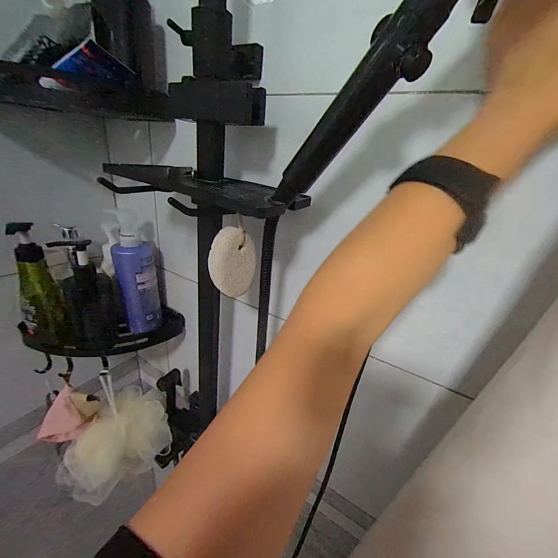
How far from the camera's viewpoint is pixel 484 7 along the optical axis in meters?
0.163

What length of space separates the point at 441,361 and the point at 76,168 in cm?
63.9

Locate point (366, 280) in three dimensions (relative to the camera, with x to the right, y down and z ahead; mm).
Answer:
(55, 1, 168)

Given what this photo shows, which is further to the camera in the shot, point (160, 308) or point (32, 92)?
point (160, 308)

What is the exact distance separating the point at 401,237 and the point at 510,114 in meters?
0.125

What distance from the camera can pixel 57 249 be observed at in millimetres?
424

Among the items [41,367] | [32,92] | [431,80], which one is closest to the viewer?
[431,80]

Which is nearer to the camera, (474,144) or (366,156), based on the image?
(474,144)

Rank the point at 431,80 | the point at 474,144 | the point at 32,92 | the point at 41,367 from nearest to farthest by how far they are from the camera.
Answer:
the point at 474,144 → the point at 431,80 → the point at 32,92 → the point at 41,367

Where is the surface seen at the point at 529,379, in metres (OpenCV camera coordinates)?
(0.169, 0.068, 0.180)

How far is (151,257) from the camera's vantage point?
19.68 inches

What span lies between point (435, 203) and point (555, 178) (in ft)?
0.479

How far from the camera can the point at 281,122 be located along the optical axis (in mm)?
329

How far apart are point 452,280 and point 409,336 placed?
84 millimetres

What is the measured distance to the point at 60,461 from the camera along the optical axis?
0.456 m

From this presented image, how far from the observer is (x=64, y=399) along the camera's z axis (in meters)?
0.449

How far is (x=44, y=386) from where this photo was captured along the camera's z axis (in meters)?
0.456

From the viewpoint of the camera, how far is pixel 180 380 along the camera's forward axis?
576 millimetres

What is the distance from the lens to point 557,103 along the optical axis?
17.6cm

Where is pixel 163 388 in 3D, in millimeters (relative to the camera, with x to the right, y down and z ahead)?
(-241, 229, 554)

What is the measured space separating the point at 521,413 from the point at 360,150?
0.877 ft

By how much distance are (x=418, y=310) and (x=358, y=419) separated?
183 millimetres
